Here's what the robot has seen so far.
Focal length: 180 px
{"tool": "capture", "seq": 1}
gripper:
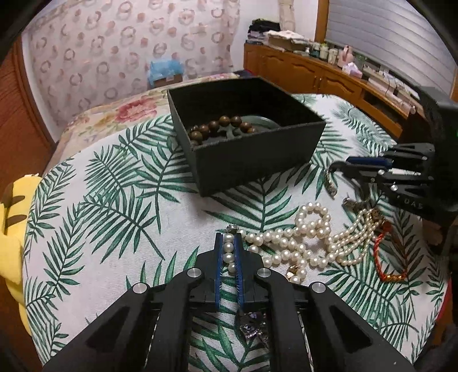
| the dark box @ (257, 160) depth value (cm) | 14.2 |
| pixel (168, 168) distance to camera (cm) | 17.4 |
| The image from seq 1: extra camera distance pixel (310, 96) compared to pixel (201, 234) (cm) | 16.5 |
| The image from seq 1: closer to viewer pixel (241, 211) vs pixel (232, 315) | pixel (232, 315) |
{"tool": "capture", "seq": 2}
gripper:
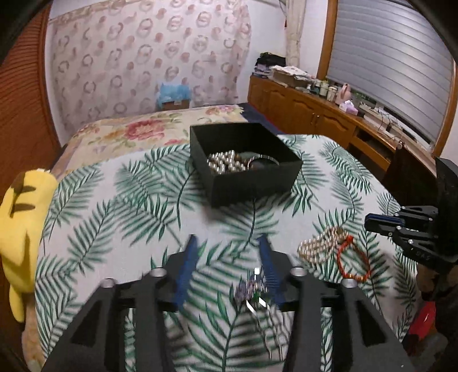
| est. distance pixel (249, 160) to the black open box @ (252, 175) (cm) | 8.0 |
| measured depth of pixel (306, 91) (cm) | 139.8 |
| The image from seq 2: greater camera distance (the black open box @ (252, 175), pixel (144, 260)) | black open box @ (252, 175) |
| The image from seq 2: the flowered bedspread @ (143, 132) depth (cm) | 94.5 |
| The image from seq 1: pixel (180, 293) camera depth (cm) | 6.3 |
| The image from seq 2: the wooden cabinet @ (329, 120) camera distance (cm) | 117.8 |
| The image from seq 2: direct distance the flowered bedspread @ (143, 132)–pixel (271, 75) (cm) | 153.8 |
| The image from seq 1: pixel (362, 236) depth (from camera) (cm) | 12.8 |
